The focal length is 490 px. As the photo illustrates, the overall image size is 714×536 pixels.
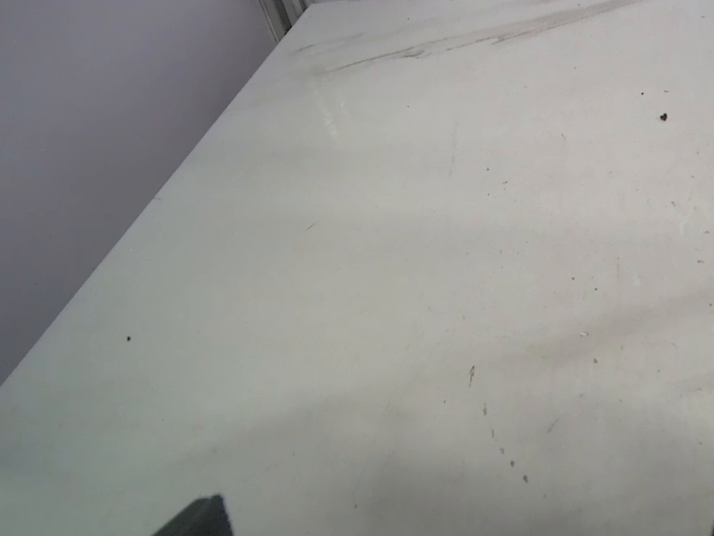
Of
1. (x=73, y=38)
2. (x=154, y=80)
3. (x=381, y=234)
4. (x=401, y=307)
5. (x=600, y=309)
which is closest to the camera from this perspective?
(x=600, y=309)

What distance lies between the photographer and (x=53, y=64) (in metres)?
0.309

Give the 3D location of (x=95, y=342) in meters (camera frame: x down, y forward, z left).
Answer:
(0.030, 0.255, 0.111)

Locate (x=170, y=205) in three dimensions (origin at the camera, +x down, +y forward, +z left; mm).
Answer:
(-34, 309, 99)

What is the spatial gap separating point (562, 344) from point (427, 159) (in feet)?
0.421

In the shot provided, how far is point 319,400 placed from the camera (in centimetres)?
19.4

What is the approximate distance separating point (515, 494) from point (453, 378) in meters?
0.044

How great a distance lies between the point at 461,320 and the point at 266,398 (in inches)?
3.11

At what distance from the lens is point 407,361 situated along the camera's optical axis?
190 mm

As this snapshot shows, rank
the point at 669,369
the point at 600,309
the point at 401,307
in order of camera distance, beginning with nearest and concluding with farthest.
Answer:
the point at 669,369, the point at 600,309, the point at 401,307

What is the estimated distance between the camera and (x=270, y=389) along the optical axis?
20.5 cm

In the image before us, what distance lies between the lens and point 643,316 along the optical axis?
0.540 feet

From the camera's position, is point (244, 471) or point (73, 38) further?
point (73, 38)

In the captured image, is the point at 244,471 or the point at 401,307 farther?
the point at 401,307

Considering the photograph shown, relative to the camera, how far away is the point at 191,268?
0.878 ft

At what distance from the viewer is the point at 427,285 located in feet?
0.688

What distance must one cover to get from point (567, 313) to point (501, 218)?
2.28 inches

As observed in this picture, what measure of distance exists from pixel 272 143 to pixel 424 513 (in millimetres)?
228

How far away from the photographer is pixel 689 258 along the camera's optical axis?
0.172 m

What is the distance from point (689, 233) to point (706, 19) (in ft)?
0.589

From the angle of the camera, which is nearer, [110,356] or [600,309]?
[600,309]

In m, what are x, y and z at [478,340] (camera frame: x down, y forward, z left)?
(0.026, 0.185, -0.047)

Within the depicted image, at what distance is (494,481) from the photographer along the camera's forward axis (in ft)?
0.498
